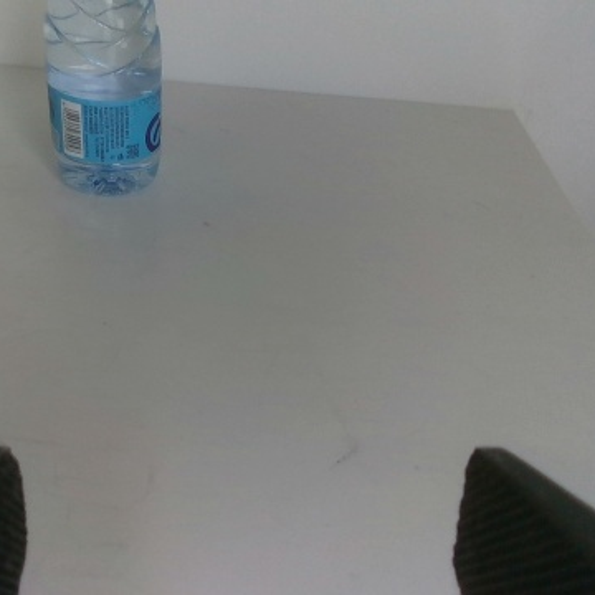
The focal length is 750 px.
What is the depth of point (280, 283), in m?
0.40
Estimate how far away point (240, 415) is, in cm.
31.4
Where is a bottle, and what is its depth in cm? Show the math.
Pixel: (101, 32)
Edges: (50, 97), (159, 97)
Span in pixels = 159 - 50 = 109 px
Real span ≈ 6.3 cm
Depth = focal length * real span / span in pixels = 750 * 6.3 / 109 = 43.3 cm
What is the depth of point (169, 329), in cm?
35.9
